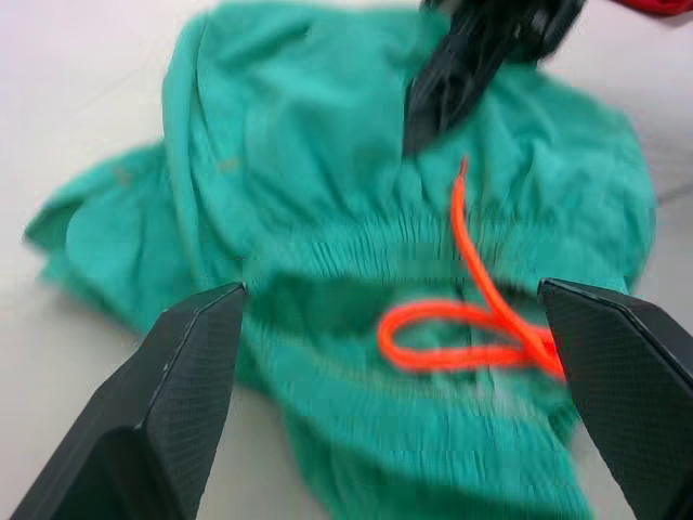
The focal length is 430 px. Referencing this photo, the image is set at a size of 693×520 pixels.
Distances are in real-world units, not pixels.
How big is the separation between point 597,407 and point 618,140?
177 millimetres

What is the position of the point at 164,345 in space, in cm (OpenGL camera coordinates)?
(-2.9, -1.3, -6.7)

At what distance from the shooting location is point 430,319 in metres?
0.15

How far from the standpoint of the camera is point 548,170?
176 mm

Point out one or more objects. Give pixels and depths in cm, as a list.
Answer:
- waistband [358,272]: 14.7 cm

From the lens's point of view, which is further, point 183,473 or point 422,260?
point 422,260

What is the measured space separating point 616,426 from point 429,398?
65mm

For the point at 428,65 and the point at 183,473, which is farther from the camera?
the point at 428,65

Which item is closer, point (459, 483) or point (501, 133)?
point (459, 483)

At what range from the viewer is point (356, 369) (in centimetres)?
13.9

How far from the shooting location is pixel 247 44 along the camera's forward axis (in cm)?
19.8

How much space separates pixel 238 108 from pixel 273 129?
0.03 metres

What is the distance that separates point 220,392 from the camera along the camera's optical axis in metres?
0.08

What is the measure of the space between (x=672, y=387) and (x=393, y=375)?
0.09 m

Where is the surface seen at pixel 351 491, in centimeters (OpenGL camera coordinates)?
(0.1, -6.9, -12.5)

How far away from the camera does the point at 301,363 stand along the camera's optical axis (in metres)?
0.14

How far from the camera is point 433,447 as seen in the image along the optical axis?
4.84 inches

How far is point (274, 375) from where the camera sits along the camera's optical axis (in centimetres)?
13.2
